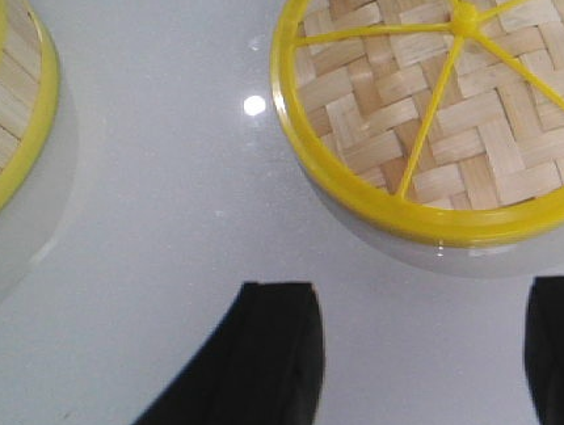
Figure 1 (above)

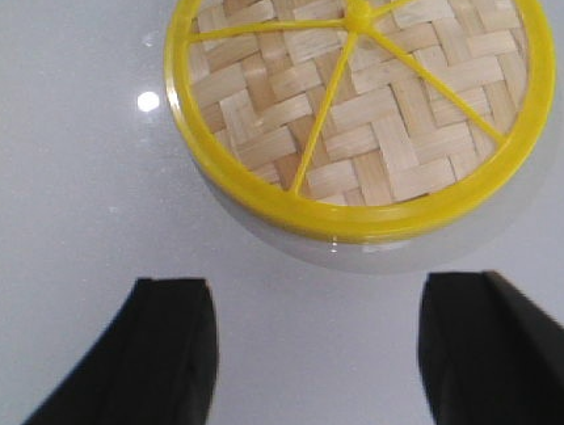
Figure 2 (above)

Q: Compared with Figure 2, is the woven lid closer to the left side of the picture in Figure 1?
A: no
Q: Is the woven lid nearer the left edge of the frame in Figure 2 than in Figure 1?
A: yes
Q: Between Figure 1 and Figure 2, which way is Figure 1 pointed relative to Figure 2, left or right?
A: left
